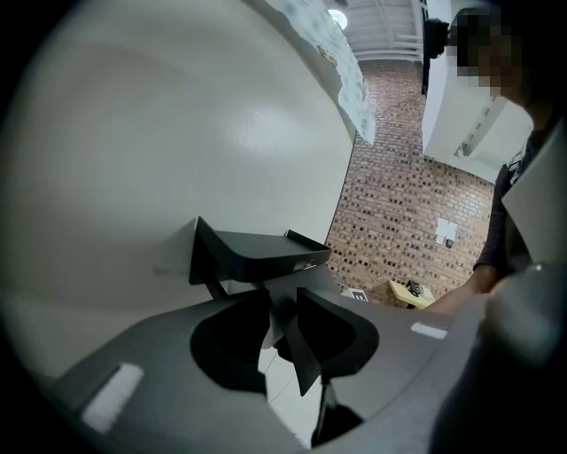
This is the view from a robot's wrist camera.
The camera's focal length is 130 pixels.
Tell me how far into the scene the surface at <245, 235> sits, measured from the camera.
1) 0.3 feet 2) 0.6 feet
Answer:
2) 0.6 feet
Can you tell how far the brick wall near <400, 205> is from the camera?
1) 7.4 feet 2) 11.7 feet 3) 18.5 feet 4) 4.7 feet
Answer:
4) 4.7 feet
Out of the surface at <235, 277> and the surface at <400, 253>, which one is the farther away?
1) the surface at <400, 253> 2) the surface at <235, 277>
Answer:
1) the surface at <400, 253>
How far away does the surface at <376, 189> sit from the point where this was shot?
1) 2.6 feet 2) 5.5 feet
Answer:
2) 5.5 feet
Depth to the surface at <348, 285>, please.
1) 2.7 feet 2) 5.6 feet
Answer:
2) 5.6 feet
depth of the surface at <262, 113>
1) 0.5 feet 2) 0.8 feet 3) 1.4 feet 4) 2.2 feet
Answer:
1) 0.5 feet
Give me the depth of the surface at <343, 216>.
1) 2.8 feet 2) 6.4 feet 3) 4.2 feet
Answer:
2) 6.4 feet
